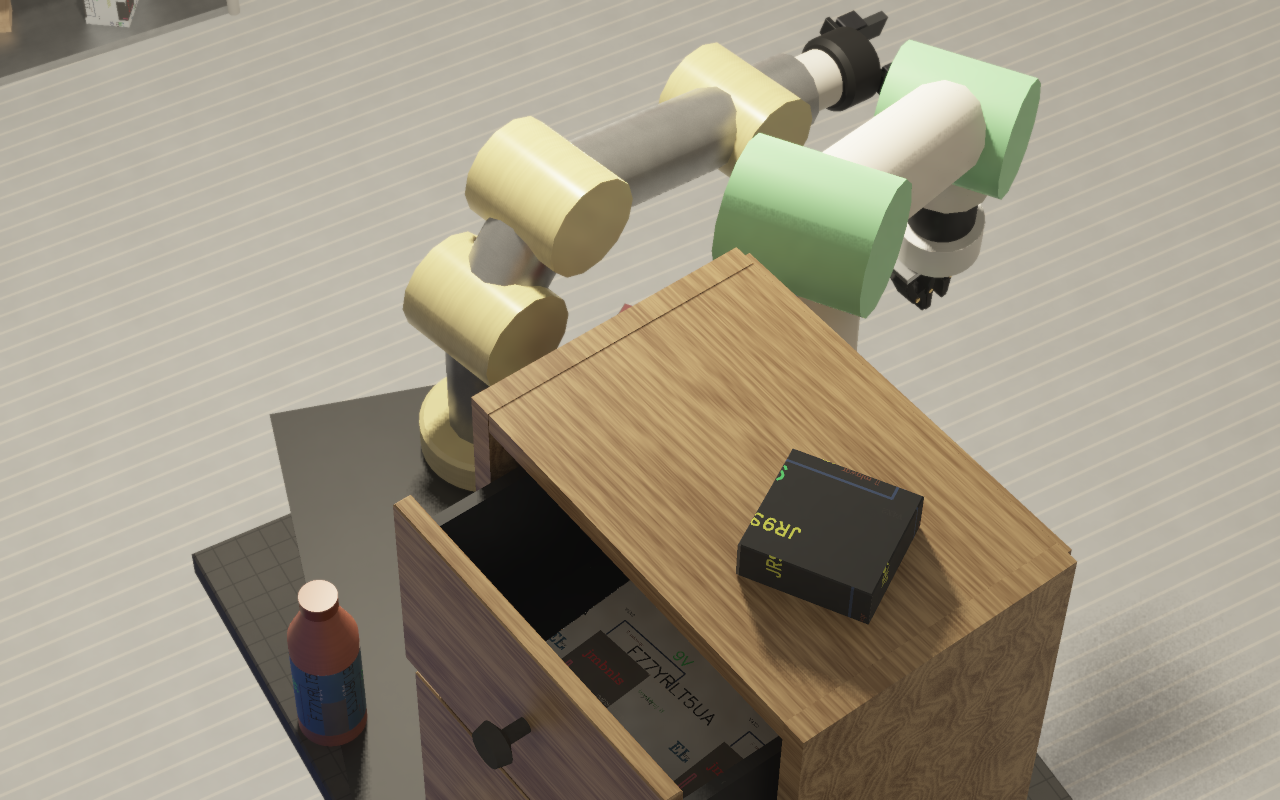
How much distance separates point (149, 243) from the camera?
378.6 cm

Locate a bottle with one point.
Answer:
(326, 667)

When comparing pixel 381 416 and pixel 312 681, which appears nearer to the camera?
pixel 312 681

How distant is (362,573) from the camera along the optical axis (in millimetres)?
2388

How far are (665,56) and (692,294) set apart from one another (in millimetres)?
2399

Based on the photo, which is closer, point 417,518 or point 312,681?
point 417,518

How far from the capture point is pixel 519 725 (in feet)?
5.178

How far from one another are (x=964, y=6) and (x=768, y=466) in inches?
103.14

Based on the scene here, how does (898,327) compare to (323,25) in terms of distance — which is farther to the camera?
(323,25)

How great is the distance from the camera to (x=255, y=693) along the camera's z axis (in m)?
3.325

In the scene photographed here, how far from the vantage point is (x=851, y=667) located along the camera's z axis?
1.501 meters

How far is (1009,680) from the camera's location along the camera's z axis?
5.224 feet

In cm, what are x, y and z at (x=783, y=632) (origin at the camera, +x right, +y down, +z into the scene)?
(7.6, 12.3, 151.5)

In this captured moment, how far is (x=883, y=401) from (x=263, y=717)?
181.6 cm

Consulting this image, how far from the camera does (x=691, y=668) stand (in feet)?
5.430

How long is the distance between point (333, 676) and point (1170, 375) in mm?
1734

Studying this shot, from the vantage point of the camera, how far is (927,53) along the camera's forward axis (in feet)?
7.147

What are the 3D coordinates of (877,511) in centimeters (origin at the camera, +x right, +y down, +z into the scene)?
(12.7, 6.0, 153.4)
